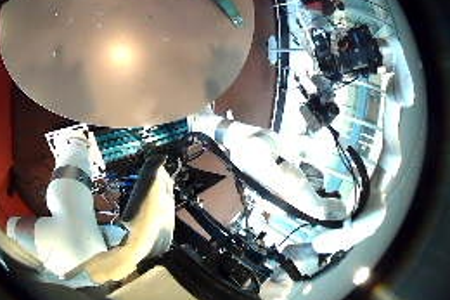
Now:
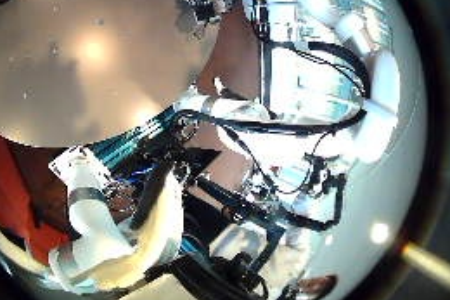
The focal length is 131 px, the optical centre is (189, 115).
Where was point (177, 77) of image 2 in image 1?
[200, 92]
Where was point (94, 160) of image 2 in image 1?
[94, 147]
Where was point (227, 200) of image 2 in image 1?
[217, 233]
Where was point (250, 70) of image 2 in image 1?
[262, 112]
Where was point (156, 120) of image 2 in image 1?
[167, 128]
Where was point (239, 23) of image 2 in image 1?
[260, 64]
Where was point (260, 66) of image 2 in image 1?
[273, 110]
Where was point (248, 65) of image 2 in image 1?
[261, 106]
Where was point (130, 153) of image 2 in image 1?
[133, 153]
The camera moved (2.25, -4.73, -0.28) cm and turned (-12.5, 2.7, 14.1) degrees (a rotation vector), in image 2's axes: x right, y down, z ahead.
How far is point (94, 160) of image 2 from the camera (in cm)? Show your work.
Match in image 1: (94, 147)
Lens distortion: too large to triangulate
Depth ~ 32.2 cm
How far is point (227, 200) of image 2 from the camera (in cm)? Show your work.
Match in image 1: (217, 233)
Lens distortion: too large to triangulate
Depth ~ 61.7 cm
